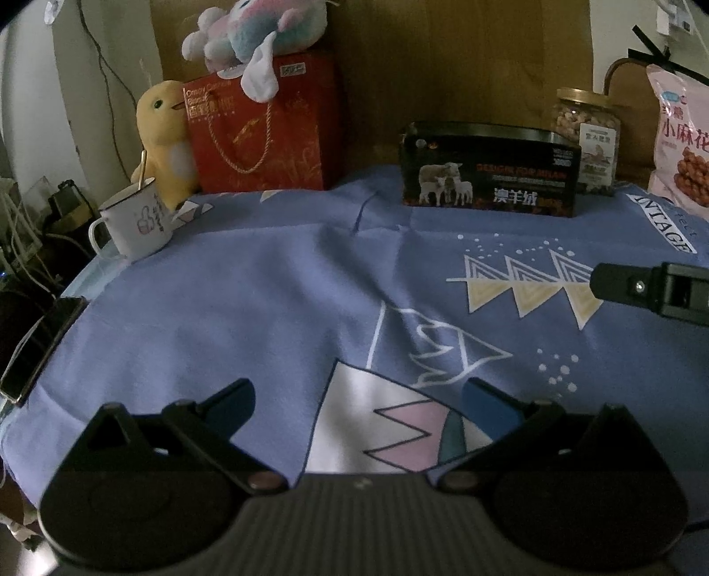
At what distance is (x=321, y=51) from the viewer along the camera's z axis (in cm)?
33.8

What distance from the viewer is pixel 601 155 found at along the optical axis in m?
0.327

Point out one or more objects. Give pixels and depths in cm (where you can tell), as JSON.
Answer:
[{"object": "plush toy", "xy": [252, 31], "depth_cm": 27.1}, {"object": "phone", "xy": [35, 346]}, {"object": "red gift bag", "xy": [262, 132], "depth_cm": 37.5}, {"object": "white mug", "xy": [132, 221], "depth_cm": 31.1}, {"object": "yellow plush duck", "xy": [162, 137], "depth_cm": 38.2}]

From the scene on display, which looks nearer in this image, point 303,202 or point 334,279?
point 334,279

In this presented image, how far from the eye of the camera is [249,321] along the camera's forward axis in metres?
0.232

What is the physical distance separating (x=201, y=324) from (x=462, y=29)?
49.8 cm

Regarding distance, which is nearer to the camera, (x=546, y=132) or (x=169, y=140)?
(x=546, y=132)

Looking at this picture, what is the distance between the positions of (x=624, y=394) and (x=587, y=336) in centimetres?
4.9

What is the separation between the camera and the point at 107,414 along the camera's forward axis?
6.9cm

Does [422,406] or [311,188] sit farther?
[311,188]

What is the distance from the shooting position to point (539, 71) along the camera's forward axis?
0.348 metres

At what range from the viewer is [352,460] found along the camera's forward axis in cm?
14.6

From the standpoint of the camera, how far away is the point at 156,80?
0.430m

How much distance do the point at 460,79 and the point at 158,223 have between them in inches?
18.09

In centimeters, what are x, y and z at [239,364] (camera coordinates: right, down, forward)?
(-7.9, 3.9, 20.2)

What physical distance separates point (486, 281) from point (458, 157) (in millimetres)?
150

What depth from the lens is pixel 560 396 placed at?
0.155m

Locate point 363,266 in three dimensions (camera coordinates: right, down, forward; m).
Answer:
(0.001, -0.030, 0.265)
